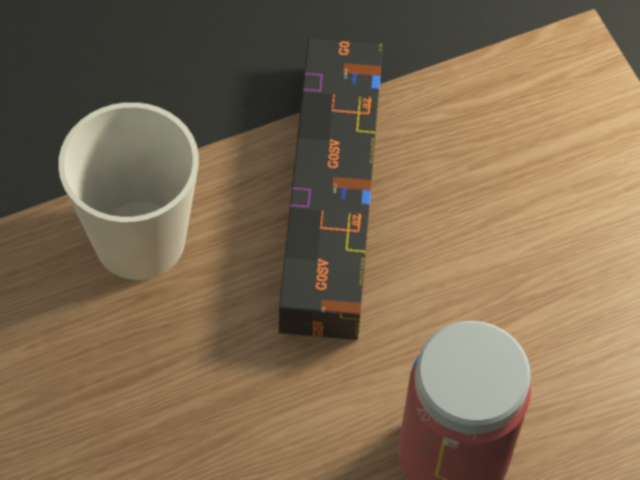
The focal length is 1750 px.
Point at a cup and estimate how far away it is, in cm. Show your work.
Pixel: (132, 182)
Edges: (79, 216), (197, 159)
Apparent size = sqrt((197 - 79)^2 + (216 - 159)^2) = 131 px
Physical size: about 7.2 cm
Distance from the camera = focal length * physical size / apparent size = 1750 * 7.2 / 131 = 96.2 cm
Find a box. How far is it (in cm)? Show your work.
Pixel: (331, 190)
Edges: (292, 185), (370, 192)
Apparent size = sqrt((370 - 292)^2 + (192 - 185)^2) = 78 px
Physical size: about 4.6 cm
Distance from the camera = focal length * physical size / apparent size = 1750 * 4.6 / 78 = 103.2 cm
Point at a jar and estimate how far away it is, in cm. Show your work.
Pixel: (464, 404)
Edges: (407, 394), (525, 413)
Apparent size = sqrt((525 - 407)^2 + (413 - 394)^2) = 120 px
Physical size: about 6.0 cm
Distance from the camera = focal length * physical size / apparent size = 1750 * 6.0 / 120 = 87.5 cm
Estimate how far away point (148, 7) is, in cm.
112.4
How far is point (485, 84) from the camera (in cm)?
110.0
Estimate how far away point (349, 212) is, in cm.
101.4
